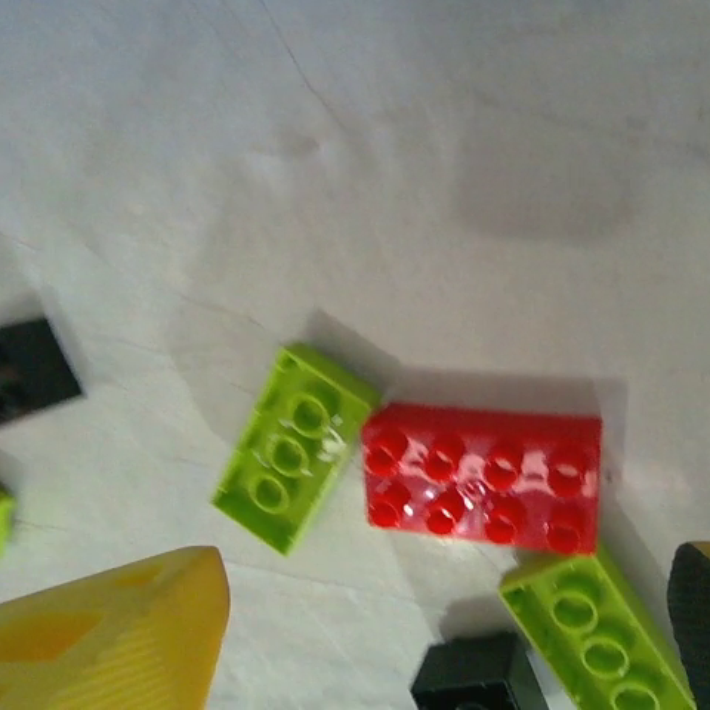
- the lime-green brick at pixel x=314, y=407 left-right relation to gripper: left
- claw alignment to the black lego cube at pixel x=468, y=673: 0.3 in to the right; 3.3 in down
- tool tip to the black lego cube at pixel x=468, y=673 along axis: 1.7 in
